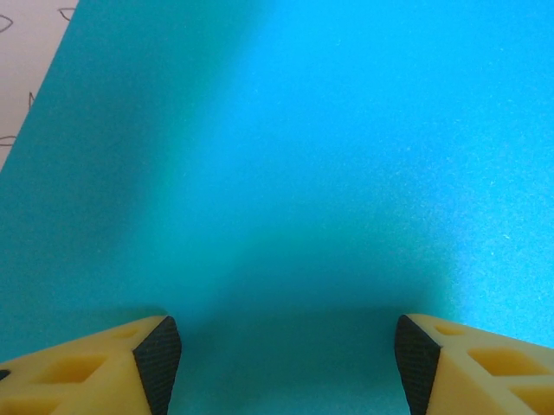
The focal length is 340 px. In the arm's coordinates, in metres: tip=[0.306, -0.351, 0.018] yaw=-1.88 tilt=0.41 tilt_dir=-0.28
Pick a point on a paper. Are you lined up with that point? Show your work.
Paper: at (33, 25)
Where the gripper would land: (286, 329)
Error right in the picture ≈ -0.066 m
Error up in the picture ≈ 0.084 m
Picture right, in the arm's axes = (cos(yaw), sin(yaw)) = (cos(-1.88), sin(-1.88)) = (-0.304, -0.953)
Picture up, in the arm's axes = (-sin(yaw), cos(yaw)) = (0.953, -0.304)
Move = error right * picture right + error up * picture up = -0.066 * (-0.304, -0.953) + 0.084 * (0.953, -0.304) = (0.100, 0.037) m
Goal = tip + move = (0.306, -0.351) + (0.100, 0.037) = (0.406, -0.314) m
Length of the move = sqrt(0.100^2 + 0.037^2) = 0.107 m
Lined up (within 0.02 m)? 0.107 >= 0.02, so no
